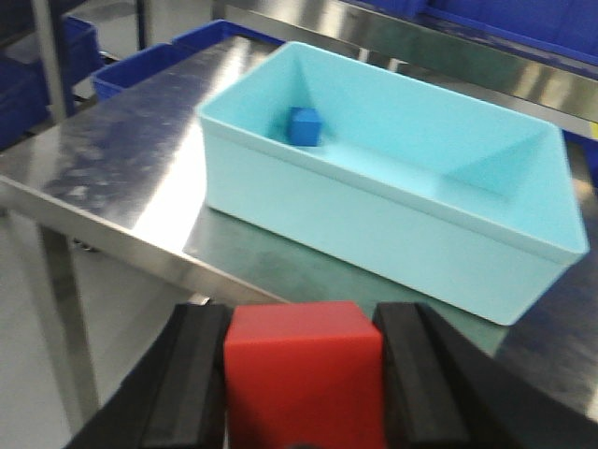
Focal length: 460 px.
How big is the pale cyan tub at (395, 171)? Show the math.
True span ≈ 32.0 cm
Opposite edges: (213, 97), (587, 249)
Span in the image = √((587 − 213)² + (249 − 97)²) = 404 px
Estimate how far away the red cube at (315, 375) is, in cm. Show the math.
True span ≈ 3.3 cm
Opposite edges: (227, 378), (382, 374)
Span in the image = √((382 − 227)² + (378 − 374)²) = 155 px
Distance = focal length × true span / span in the image = 460 × 3.3 / 155 = 9.8 cm
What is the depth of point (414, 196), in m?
0.353
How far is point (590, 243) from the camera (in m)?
0.512
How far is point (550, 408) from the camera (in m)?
0.068
